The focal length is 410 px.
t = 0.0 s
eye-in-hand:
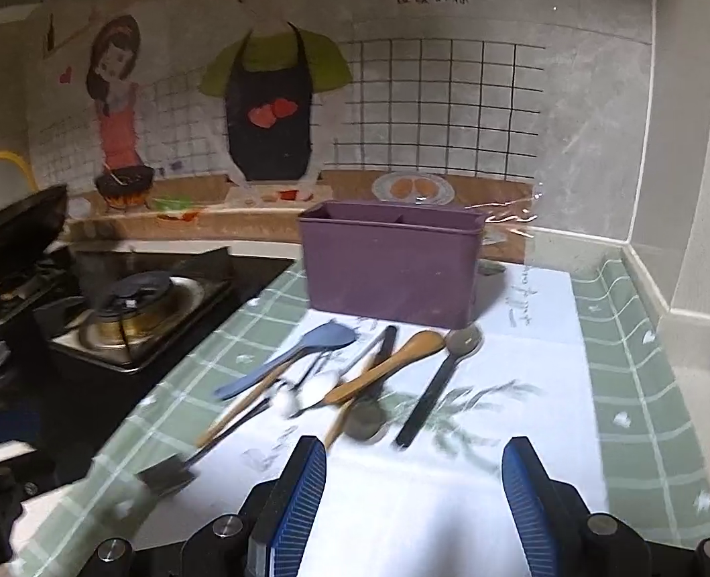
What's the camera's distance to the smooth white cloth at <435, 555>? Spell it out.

two hundred millimetres

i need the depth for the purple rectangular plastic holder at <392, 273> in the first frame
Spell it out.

four hundred eleven millimetres

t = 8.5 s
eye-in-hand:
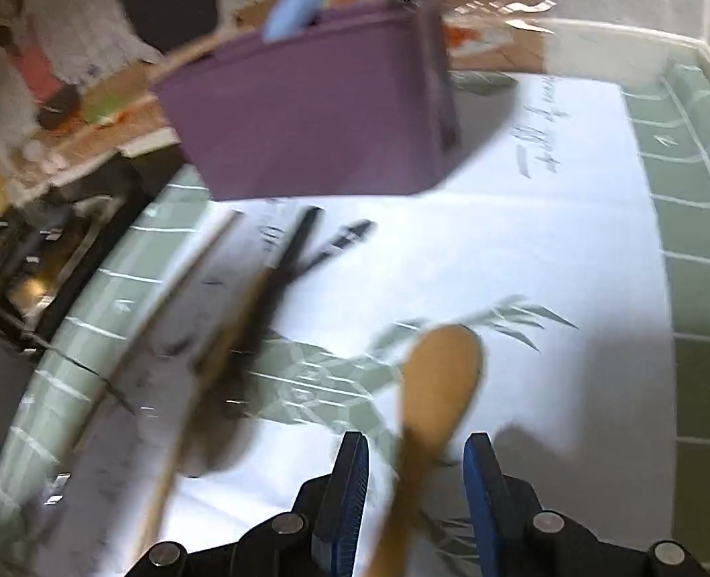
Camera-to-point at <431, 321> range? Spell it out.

one hundred seventy-seven millimetres

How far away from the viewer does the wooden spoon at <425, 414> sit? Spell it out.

one hundred forty-eight millimetres

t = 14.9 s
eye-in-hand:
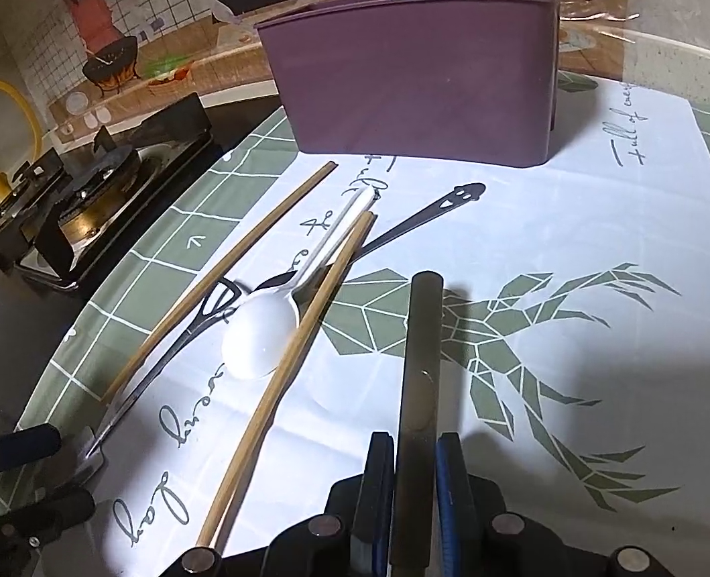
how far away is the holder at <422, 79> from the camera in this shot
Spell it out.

two hundred sixteen millimetres

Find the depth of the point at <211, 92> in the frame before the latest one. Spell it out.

two hundred twenty-two millimetres

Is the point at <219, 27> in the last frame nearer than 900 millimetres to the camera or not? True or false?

true

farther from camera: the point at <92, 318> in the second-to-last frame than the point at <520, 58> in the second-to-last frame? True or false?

false

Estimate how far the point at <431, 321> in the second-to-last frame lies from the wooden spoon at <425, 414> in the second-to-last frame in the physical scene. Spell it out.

forty-four millimetres

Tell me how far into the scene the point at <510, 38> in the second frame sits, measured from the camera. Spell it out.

two hundred ninety-nine millimetres

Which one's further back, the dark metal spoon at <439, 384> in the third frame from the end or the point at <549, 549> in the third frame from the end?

the dark metal spoon at <439, 384> in the third frame from the end

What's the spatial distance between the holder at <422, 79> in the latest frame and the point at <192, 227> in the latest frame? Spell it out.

one hundred seventy-eight millimetres

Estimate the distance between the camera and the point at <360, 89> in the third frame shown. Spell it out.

two hundred thirty-nine millimetres

